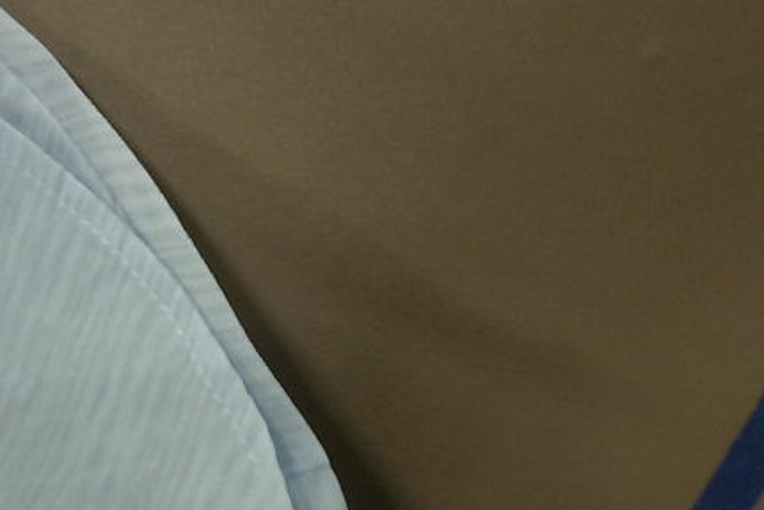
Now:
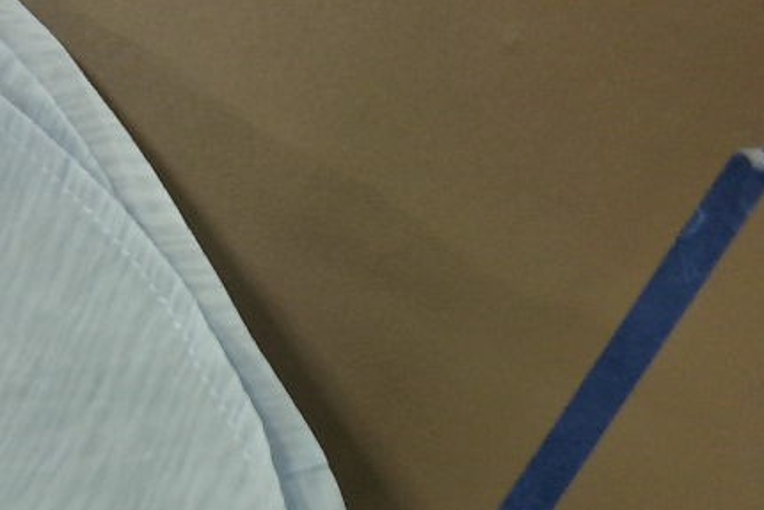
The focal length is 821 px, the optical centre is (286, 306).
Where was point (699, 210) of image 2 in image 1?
out of view
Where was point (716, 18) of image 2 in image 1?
out of view
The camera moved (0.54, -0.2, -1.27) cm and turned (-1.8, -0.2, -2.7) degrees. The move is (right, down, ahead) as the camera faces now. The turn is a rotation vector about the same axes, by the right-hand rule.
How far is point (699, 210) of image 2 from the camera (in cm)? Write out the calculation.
Match in image 1: out of view, so can't triangulate
Estimated depth ≈ 18.0 cm
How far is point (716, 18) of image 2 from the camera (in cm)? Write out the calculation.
Match in image 1: out of view, so can't triangulate
Estimated depth ≈ 17.9 cm
